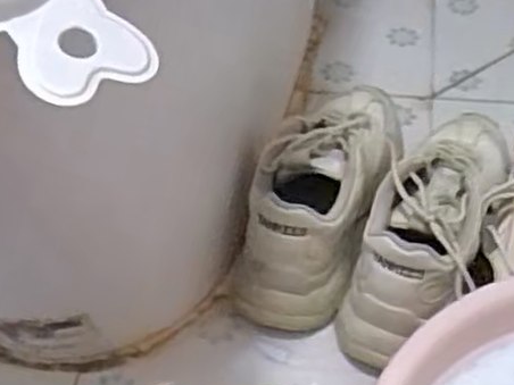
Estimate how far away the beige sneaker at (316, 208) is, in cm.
73.2
